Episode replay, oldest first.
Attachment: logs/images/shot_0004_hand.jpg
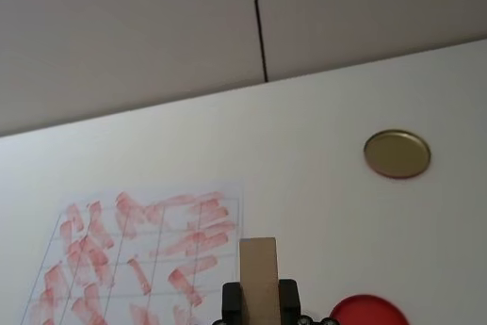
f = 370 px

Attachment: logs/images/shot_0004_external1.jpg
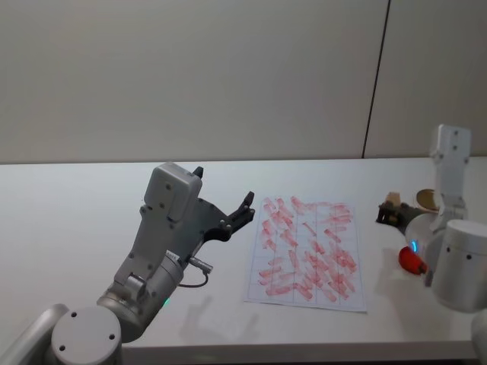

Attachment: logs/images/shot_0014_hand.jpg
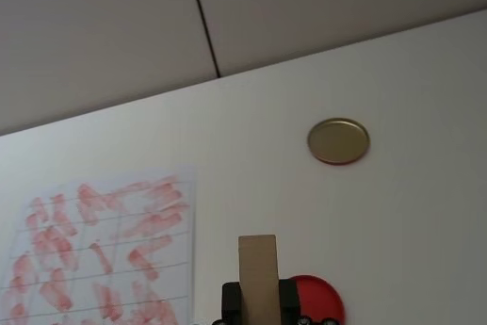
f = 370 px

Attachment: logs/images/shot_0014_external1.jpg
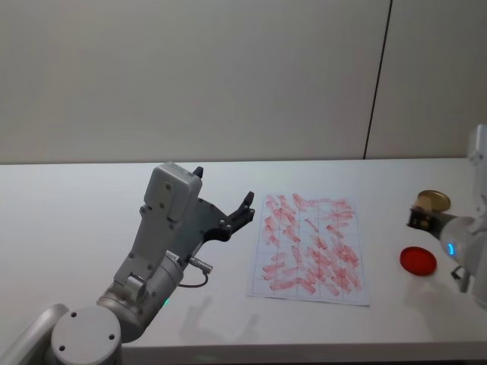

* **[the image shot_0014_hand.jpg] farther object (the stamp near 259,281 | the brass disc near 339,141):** The brass disc.
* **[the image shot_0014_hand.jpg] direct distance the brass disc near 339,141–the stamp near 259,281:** 271 millimetres.
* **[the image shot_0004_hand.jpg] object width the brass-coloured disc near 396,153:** 66 millimetres.
